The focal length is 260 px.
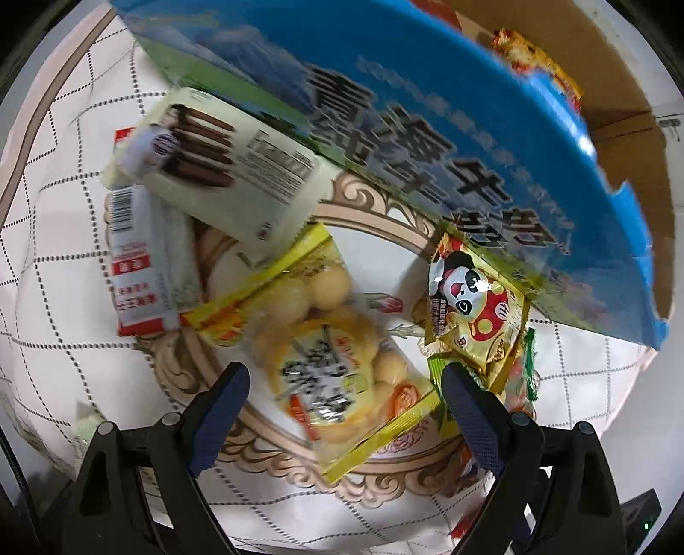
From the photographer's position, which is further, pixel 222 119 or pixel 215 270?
pixel 215 270

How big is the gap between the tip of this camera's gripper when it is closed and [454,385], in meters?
0.06

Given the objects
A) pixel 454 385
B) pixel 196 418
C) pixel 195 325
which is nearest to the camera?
pixel 196 418

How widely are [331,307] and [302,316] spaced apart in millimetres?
16

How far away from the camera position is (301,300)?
138 mm

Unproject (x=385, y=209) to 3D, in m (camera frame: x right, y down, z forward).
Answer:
(0.028, -0.049, 0.161)

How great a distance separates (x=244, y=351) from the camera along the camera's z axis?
0.460 ft

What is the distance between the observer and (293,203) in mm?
137

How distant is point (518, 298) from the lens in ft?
0.56

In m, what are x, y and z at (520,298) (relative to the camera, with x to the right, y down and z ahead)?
(0.140, 0.010, 0.172)

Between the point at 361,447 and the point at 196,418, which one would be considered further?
the point at 361,447

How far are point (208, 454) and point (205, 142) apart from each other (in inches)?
5.66

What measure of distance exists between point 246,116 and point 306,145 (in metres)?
0.04

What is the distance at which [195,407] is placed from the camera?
2.79 inches

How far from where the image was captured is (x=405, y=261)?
0.17 meters

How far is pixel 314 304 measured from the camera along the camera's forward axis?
0.460 ft

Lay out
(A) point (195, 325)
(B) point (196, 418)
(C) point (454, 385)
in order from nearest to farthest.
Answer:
1. (B) point (196, 418)
2. (C) point (454, 385)
3. (A) point (195, 325)

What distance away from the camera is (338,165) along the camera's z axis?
0.15m

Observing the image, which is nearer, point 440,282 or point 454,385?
point 454,385

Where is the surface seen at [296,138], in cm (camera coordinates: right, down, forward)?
(-2.6, -8.6, 13.3)

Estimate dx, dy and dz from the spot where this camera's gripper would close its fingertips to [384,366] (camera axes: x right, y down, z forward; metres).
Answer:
(0.024, 0.010, 0.010)

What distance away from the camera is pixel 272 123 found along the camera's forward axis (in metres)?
0.12

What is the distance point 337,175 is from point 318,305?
8.1cm

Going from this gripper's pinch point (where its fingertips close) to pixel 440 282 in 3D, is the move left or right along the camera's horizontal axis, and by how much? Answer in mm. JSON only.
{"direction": "right", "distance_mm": 61}

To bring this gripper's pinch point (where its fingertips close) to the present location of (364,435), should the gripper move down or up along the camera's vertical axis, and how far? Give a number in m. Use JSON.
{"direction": "down", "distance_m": 0.054}

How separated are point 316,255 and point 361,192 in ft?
0.17

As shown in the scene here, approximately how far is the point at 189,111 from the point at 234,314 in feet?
0.40
